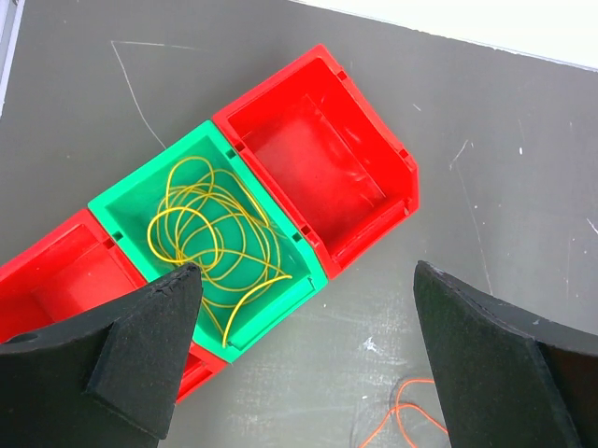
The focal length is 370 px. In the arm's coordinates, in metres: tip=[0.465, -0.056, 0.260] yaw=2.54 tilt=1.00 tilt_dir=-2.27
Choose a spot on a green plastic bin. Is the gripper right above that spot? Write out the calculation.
Green plastic bin: pixel (125, 207)
Going straight down, the gripper lands at: (274, 270)
Gap right in the image ≈ -0.133 m
Gap up in the image ≈ 0.054 m
Image right, in the arm's axes = (cos(yaw), sin(yaw)) = (cos(2.54), sin(2.54)) = (-0.824, 0.566)
Image up, in the arm's axes = (-sin(yaw), cos(yaw)) = (-0.566, -0.824)
Move = gap right × image right + gap up × image up = -0.133 × (-0.824, 0.566) + 0.054 × (-0.566, -0.824) = (0.079, -0.120) m
Target = tip + move = (0.465, -0.056) + (0.079, -0.120) = (0.544, -0.176) m
Distance to move = √(0.079² + (-0.120)²) = 0.144 m
Lined up (within 0.02 m)? 0.144 ≥ 0.02, so no
